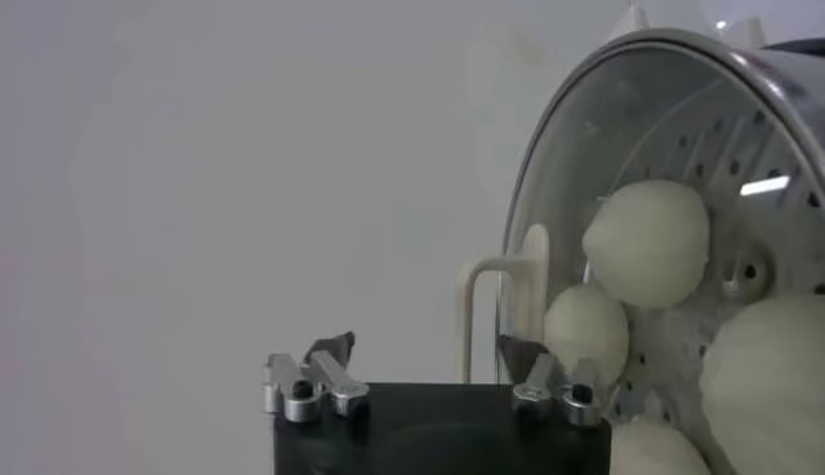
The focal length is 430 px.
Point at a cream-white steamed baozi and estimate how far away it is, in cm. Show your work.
Position in the image: (649, 231)
Edges: (645, 181), (645, 306)
Span in the image = 306 − 181 = 125 px
Actual span ≈ 7.4 cm
Depth = focal length × actual span ÷ span in the image = 430 × 7.4 ÷ 125 = 25.5 cm
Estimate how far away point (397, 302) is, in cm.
52.7
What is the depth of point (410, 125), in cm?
51.7
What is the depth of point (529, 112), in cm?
52.8
